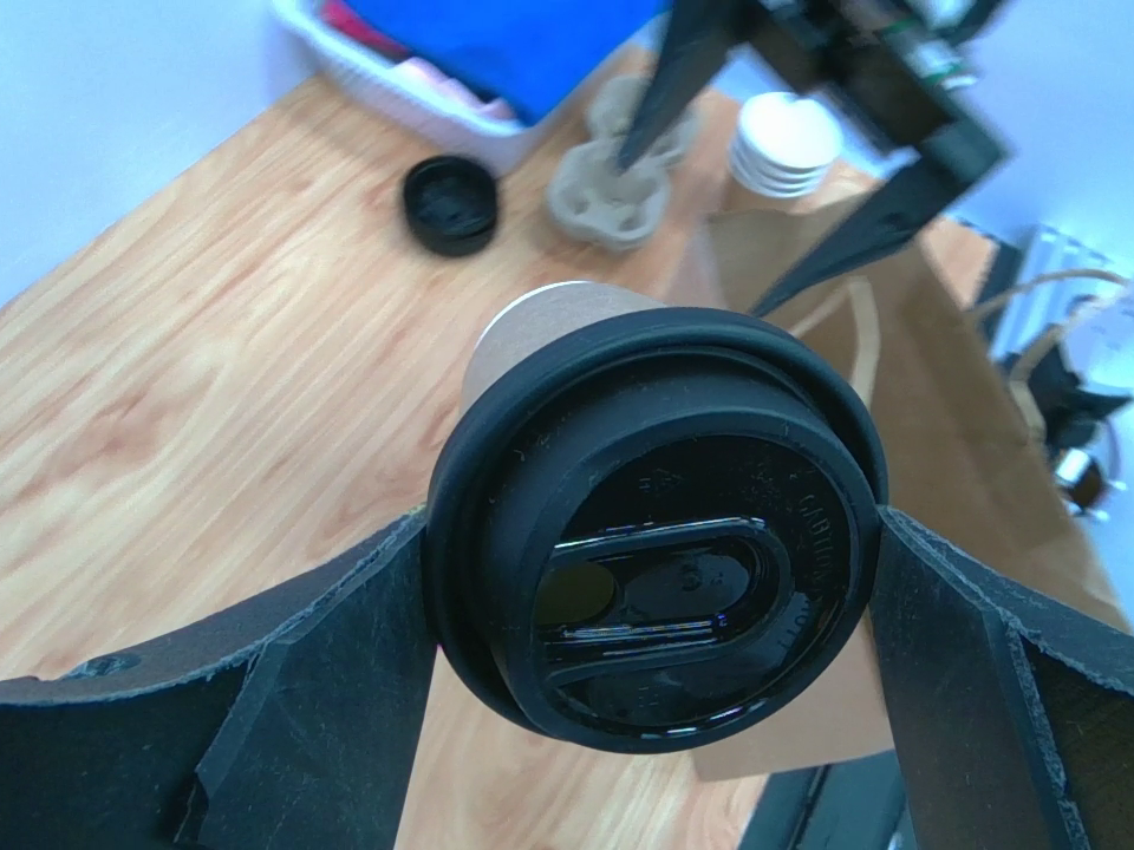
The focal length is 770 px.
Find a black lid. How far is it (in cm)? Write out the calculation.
Position in the image: (450, 202)
Edge pixels: (401, 206), (497, 206)
Apparent span = 497 - 401 = 96 px
Physical span: about 8.5 cm
Depth = focal length * physical span / apparent span = 770 * 8.5 / 96 = 68.2 cm
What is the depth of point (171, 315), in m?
0.63
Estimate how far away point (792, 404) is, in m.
0.13
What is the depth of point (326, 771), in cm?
9.1
